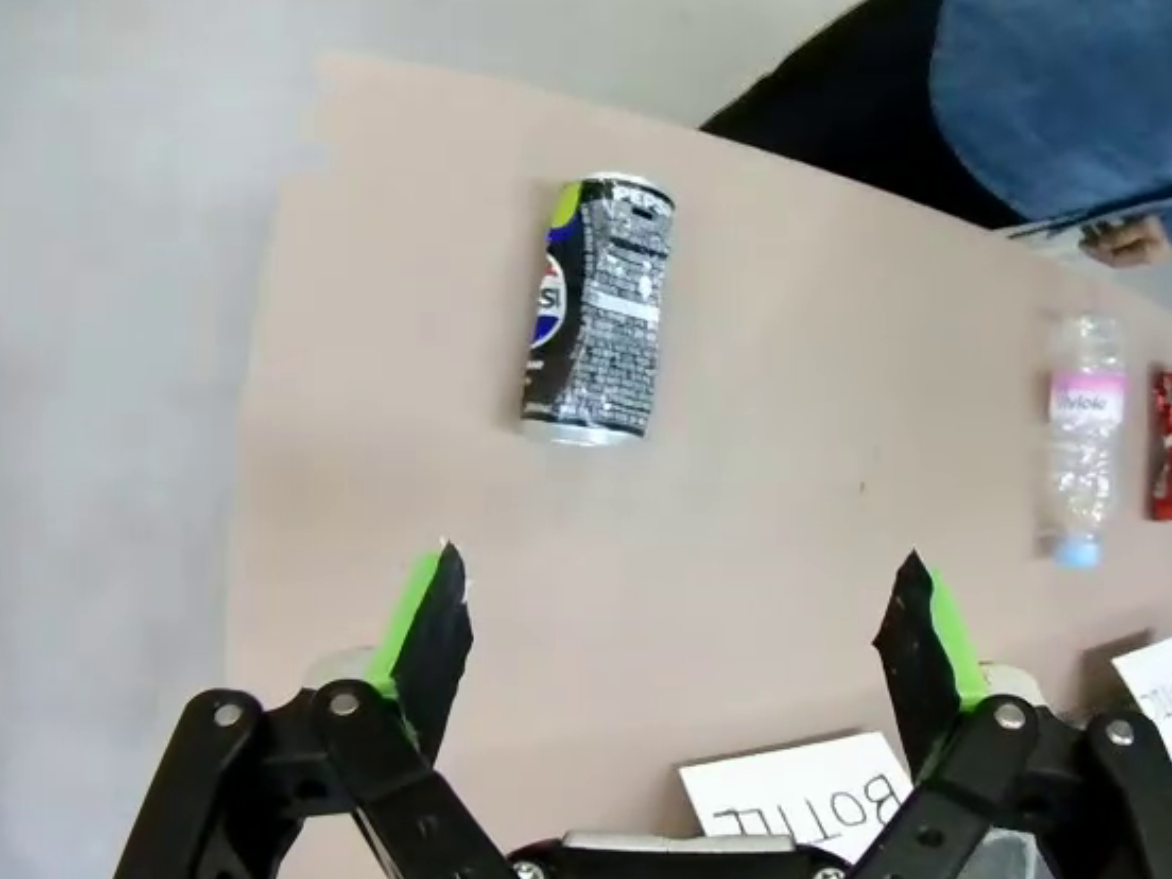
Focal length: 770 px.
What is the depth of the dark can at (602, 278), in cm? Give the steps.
Actual span ≈ 11.2 cm
Opposite edges: (582, 443), (615, 173)
Span in pixels = √((615 − 582)² + (443 − 173)²) = 272 px
Distance = focal length × actual span / span in pixels = 770 × 11.2 / 272 = 31.7 cm
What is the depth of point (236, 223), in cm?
107.5
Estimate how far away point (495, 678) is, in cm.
34.1
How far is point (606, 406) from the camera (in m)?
0.312
